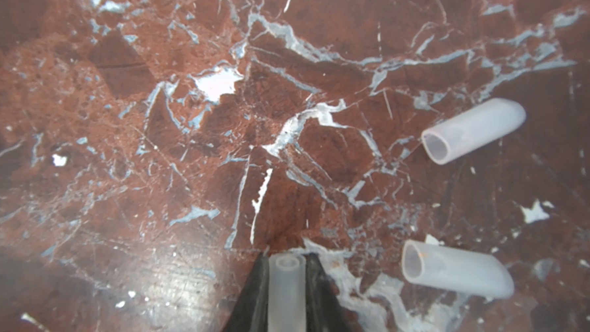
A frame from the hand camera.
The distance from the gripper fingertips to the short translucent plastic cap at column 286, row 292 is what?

approx 1.0 centimeters

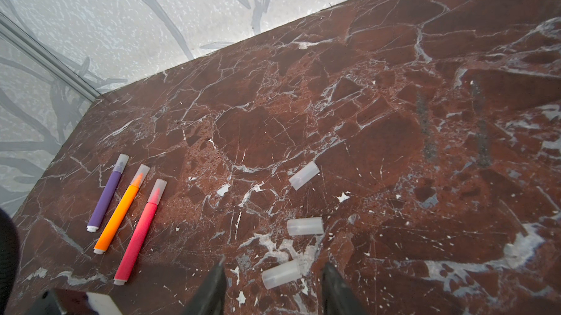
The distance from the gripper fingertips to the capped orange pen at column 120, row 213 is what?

approx 33.2 centimeters

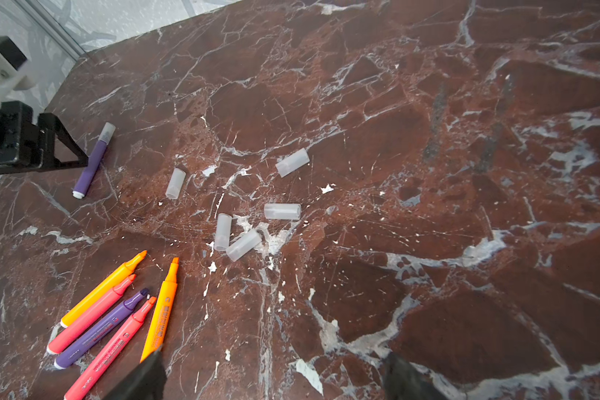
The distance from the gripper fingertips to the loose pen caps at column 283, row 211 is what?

approx 16.5 centimeters

